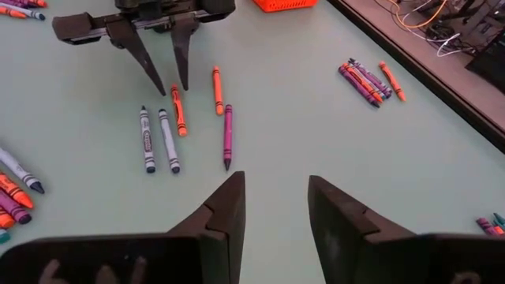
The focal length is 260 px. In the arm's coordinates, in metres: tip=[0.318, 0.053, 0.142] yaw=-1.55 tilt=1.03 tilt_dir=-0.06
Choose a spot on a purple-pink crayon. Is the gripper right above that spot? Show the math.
Purple-pink crayon: at (9, 204)
Spot straight below the gripper: (249, 258)
Offset right in the image: about -0.193 m
Offset up in the image: about 0.033 m
Image right, in the arm's axes = (cos(yaw), sin(yaw)) = (cos(-1.55), sin(-1.55)) = (0.021, -1.000)
Image up, in the arm's axes = (-sin(yaw), cos(yaw)) = (1.000, 0.021)
Move = offset right * image right + offset up * image up = -0.193 * (0.021, -1.000) + 0.033 * (1.000, 0.021) = (0.029, 0.194) m
New position = tip + move = (0.318, 0.053) + (0.029, 0.194) = (0.347, 0.247) m
Distance to move = sqrt(0.029^2 + 0.194^2) = 0.196 m
Lined up (within 0.02 m)? 0.196 >= 0.02, so no
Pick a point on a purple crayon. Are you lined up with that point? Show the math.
Purple crayon: at (342, 71)
Spot straight below the gripper: (249, 258)
Offset right in the image: about 0.143 m
Offset up in the image: about 0.281 m
Image right, in the arm's axes = (cos(yaw), sin(yaw)) = (cos(-1.55), sin(-1.55)) = (0.021, -1.000)
Image up, in the arm's axes = (-sin(yaw), cos(yaw)) = (1.000, 0.021)
Move = offset right * image right + offset up * image up = 0.143 * (0.021, -1.000) + 0.281 * (1.000, 0.021) = (0.284, -0.137) m
New position = tip + move = (0.318, 0.053) + (0.284, -0.137) = (0.602, -0.084) m
Distance to move = sqrt(0.284^2 + (-0.137)^2) = 0.315 m
Lined up (within 0.02 m)? 0.315 >= 0.02, so no
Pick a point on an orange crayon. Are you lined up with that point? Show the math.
Orange crayon: at (371, 90)
Spot straight below the gripper: (249, 258)
Offset right in the image: about 0.176 m
Offset up in the image: about 0.239 m
Image right, in the arm's axes = (cos(yaw), sin(yaw)) = (cos(-1.55), sin(-1.55)) = (0.021, -1.000)
Image up, in the arm's axes = (-sin(yaw), cos(yaw)) = (1.000, 0.021)
Move = offset right * image right + offset up * image up = 0.176 * (0.021, -1.000) + 0.239 * (1.000, 0.021) = (0.243, -0.171) m
New position = tip + move = (0.318, 0.053) + (0.243, -0.171) = (0.561, -0.118) m
Distance to move = sqrt(0.243^2 + (-0.171)^2) = 0.297 m
Lined up (within 0.02 m)? 0.297 >= 0.02, so no
